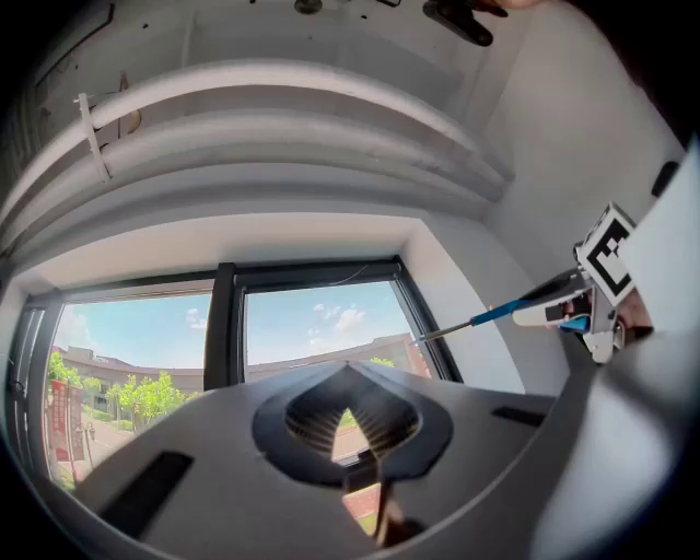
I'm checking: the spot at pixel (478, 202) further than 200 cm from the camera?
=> No
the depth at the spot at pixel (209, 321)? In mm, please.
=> The spot at pixel (209, 321) appears at a camera distance of 496 mm.
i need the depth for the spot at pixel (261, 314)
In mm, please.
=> The spot at pixel (261, 314) has a depth from the camera of 665 mm.
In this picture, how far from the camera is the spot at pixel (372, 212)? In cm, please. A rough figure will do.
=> The camera sees the spot at pixel (372, 212) at a depth of 68 cm.
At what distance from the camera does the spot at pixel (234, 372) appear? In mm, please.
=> In camera coordinates, the spot at pixel (234, 372) has a depth of 449 mm.
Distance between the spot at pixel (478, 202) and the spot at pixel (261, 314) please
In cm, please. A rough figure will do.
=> From the spot at pixel (478, 202) to the spot at pixel (261, 314) it is 170 cm.
